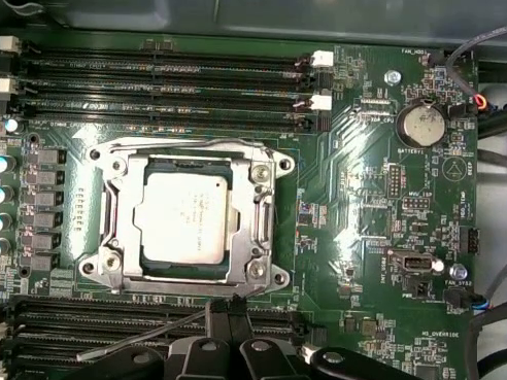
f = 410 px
Operator: Give me the depth of the dull silver cpu cover near x=264, y=213. Reply in plain English.
Robot: The dull silver cpu cover near x=264, y=213 sits about 7.6 inches away.
Operator: How far should the jaws open to grab the coin battery near x=423, y=124? Reply in plain English.
Robot: I'd estimate 0.9 inches.
Operator: What distance separates the coin battery near x=423, y=124 from the camera? Reply in plain English.
Robot: The depth is 7.7 inches.
Operator: Say the depth of the thin metal locking lever near x=140, y=337. Reply in plain English.
Robot: It's roughly 7.5 inches from the lens.
